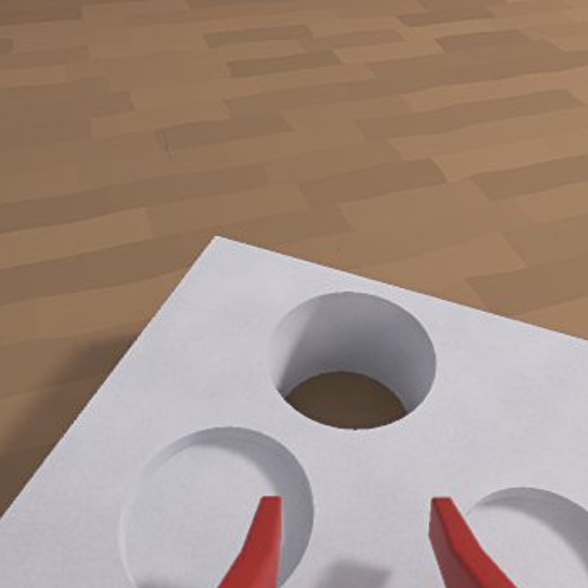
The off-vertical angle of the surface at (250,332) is 90 deg.
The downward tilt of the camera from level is 47 deg.
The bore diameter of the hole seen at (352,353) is 52 mm.
